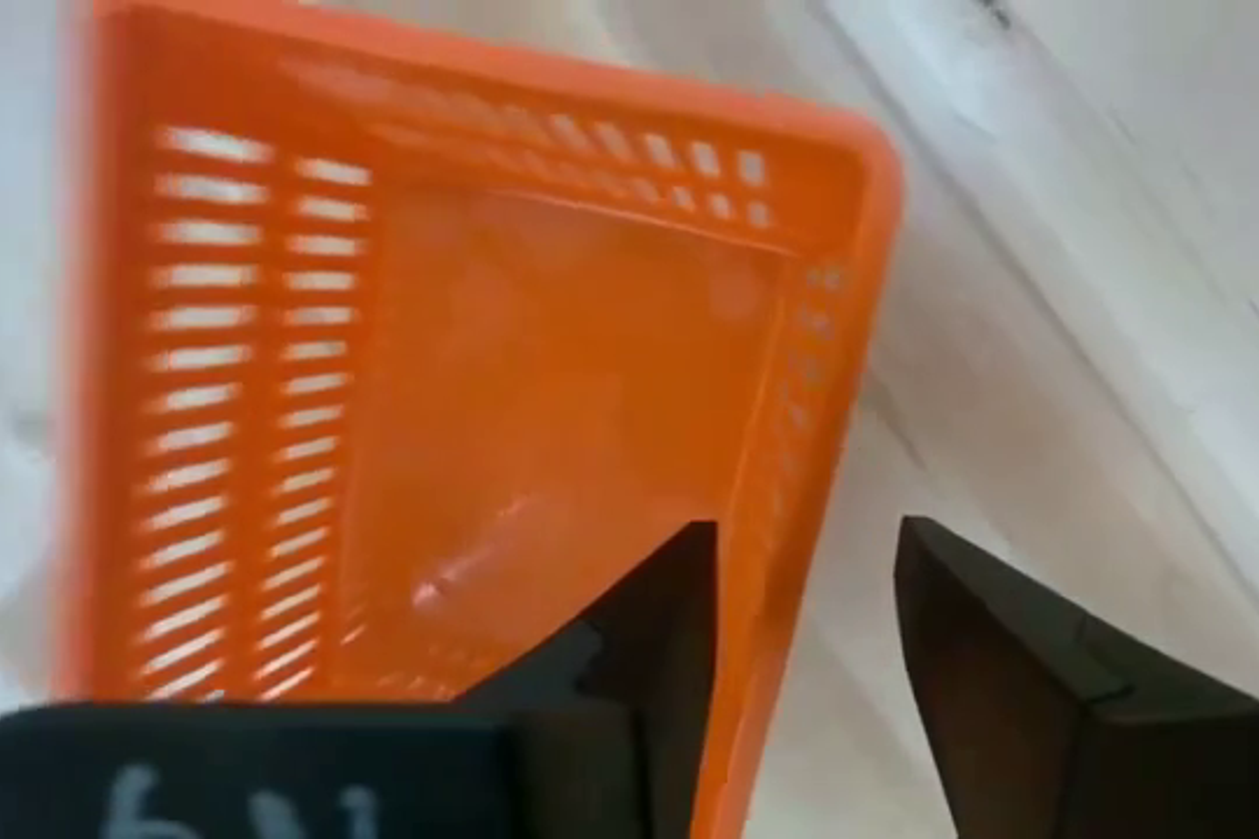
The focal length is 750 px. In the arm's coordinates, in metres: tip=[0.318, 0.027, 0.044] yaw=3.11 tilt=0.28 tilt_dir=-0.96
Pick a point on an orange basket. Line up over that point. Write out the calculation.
Orange basket: at (481, 283)
Spot straight below the gripper: (803, 549)
Error right in the image ≈ -0.076 m
Error up in the image ≈ 0.041 m
Image right, in the arm's axes = (cos(yaw), sin(yaw)) = (cos(3.11), sin(3.11)) = (-1.000, 0.032)
Image up, in the arm's axes = (-sin(yaw), cos(yaw)) = (-0.032, -1.000)
Move = error right × image right + error up × image up = -0.076 × (-1.000, 0.032) + 0.041 × (-0.032, -1.000) = (0.075, -0.043) m
New position = tip + move = (0.318, 0.027) + (0.075, -0.043) = (0.393, -0.016) m
Length of the move = √(0.075² + (-0.043)²) = 0.086 m
Lined up before moving (within 0.02 m)? 0.086 ≥ 0.02, so no
